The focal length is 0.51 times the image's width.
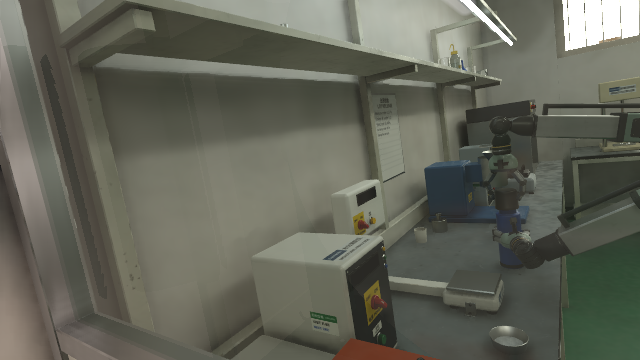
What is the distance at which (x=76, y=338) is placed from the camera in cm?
53.6

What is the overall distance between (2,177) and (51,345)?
0.295 metres

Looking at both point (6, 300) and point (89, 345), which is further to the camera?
point (6, 300)

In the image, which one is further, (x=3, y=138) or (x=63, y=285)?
(x=63, y=285)

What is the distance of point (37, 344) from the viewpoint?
592 mm

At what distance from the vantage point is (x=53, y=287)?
1.902ft

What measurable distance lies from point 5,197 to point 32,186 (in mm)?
50

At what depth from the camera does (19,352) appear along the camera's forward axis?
1.878 ft

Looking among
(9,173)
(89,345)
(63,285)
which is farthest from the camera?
(63,285)

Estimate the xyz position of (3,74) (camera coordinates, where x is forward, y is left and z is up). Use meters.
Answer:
(0.542, 0.488, 0.163)

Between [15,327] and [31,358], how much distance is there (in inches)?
2.40

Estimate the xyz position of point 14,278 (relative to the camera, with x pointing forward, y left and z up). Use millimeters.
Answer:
(572, 497, -160)

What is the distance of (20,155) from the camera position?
1.817ft

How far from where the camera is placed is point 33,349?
587 millimetres

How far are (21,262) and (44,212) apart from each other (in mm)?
93

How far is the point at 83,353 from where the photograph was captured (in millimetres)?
525

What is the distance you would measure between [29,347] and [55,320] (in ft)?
0.213

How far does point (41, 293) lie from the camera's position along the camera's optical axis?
0.577m

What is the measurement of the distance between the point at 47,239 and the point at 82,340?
0.177 meters

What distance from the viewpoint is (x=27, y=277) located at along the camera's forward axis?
23.06 inches

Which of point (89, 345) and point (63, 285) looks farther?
point (63, 285)

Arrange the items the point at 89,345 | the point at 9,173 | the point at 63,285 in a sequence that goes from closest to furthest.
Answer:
the point at 89,345 → the point at 9,173 → the point at 63,285

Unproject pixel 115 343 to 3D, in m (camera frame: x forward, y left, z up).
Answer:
(0.503, 0.292, -0.234)
